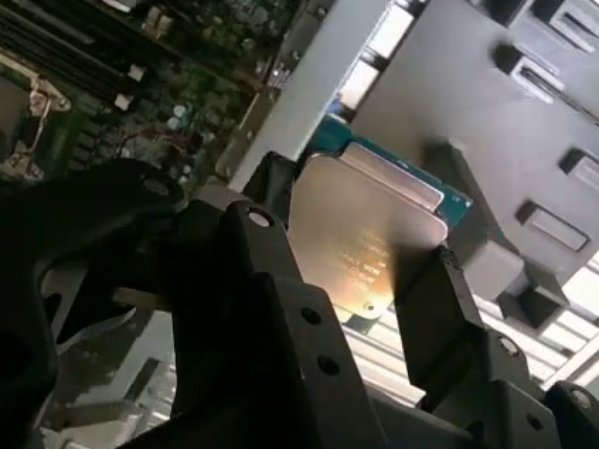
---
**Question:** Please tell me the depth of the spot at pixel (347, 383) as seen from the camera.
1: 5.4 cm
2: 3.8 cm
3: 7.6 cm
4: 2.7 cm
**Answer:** 3

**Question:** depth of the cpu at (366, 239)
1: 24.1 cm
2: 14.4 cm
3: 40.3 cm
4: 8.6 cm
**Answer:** 2

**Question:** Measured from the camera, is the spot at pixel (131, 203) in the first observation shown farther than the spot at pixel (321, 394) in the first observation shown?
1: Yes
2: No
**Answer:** 1

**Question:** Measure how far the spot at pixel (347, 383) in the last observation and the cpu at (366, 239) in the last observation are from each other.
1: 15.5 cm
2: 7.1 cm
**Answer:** 2

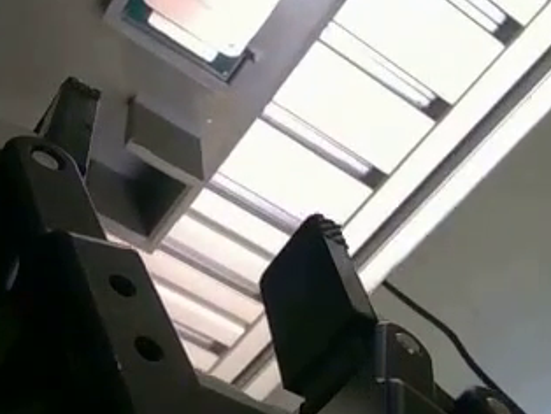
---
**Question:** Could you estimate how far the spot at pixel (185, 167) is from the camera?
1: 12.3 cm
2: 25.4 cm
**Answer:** 2

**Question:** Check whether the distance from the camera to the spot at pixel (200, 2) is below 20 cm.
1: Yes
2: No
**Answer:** 2

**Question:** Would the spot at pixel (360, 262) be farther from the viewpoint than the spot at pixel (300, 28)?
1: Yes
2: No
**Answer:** 1

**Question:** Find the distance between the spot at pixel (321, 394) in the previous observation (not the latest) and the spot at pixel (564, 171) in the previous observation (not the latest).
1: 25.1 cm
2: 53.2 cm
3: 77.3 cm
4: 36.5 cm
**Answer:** 4

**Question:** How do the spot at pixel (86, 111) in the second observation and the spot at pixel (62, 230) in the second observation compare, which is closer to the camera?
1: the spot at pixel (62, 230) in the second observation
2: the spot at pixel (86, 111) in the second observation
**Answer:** 1

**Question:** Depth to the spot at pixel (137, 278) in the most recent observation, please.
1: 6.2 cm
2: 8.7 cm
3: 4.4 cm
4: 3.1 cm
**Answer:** 2

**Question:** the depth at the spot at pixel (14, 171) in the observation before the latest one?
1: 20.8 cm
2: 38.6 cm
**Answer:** 2

